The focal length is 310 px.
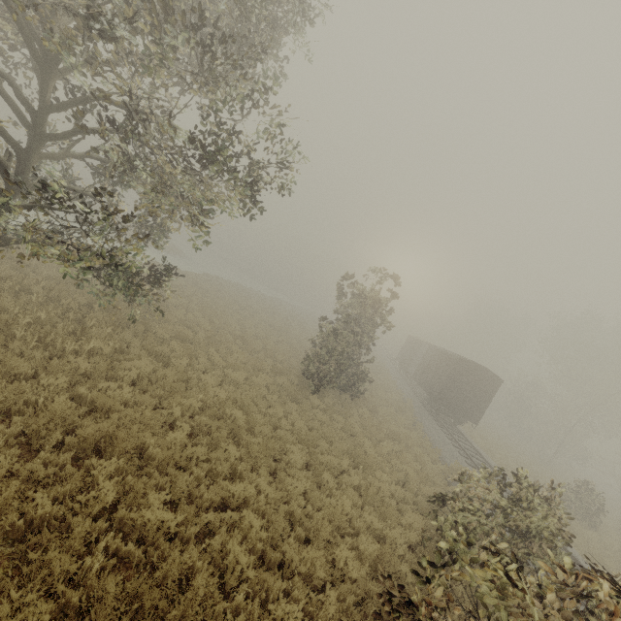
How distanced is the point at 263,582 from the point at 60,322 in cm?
923

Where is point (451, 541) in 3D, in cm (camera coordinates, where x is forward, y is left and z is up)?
(533, -242, -397)

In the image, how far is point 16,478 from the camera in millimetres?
4762

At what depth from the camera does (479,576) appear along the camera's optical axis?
4.86m

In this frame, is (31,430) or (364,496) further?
(364,496)

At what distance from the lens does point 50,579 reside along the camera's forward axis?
12.2 feet

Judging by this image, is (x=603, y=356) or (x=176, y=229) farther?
(x=603, y=356)

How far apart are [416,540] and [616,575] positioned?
13.2 feet

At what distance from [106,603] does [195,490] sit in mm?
2539

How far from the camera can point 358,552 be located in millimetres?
6766

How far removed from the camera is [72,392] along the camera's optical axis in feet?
23.6

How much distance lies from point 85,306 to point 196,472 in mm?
9446

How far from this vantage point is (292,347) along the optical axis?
22594 millimetres

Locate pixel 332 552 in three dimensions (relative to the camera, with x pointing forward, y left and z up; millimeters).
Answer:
(6461, -454, -5038)

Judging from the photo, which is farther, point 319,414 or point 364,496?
point 319,414

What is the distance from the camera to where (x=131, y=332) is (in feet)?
38.4

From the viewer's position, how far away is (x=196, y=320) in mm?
17266

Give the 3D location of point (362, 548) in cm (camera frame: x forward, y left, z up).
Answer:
(680, -114, -522)

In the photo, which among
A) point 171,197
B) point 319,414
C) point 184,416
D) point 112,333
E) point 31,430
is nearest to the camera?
point 31,430

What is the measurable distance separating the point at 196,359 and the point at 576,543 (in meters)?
18.9

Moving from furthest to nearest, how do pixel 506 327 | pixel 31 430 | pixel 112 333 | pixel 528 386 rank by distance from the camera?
pixel 506 327, pixel 528 386, pixel 112 333, pixel 31 430
